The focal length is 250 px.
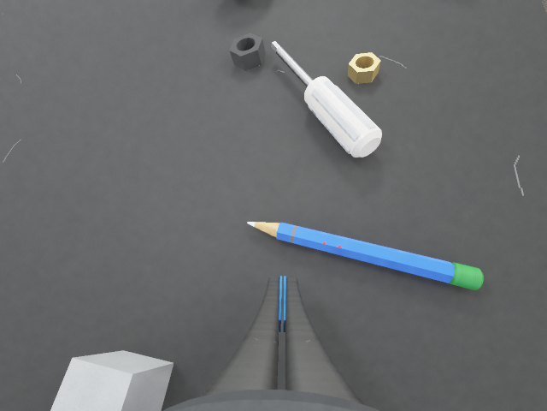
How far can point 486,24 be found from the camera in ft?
0.62

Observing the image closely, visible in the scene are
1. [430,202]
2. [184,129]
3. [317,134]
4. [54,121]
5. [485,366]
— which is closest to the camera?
[485,366]

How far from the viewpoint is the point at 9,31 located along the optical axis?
340mm

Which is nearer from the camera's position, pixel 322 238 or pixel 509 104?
pixel 322 238

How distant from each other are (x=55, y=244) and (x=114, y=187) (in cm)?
5.4

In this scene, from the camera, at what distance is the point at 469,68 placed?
17.6 centimetres

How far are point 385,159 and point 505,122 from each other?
2.95 inches

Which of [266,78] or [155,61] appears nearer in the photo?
[266,78]

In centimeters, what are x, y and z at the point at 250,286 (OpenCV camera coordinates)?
(-1.3, 4.5, 14.1)

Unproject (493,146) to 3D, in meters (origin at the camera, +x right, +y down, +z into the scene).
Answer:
(0.130, -0.035, 0.149)

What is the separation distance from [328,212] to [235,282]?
0.07 m

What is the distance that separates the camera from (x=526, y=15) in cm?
18.6

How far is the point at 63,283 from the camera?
163 mm

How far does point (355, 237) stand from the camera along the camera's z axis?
0.14m

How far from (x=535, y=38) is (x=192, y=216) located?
10.52 inches

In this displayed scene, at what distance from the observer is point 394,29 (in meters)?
0.21

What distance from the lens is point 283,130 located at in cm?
18.3
